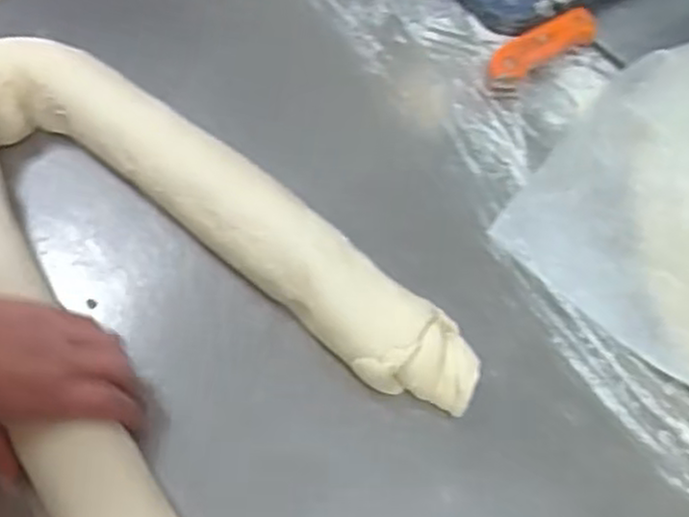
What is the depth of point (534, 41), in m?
0.625
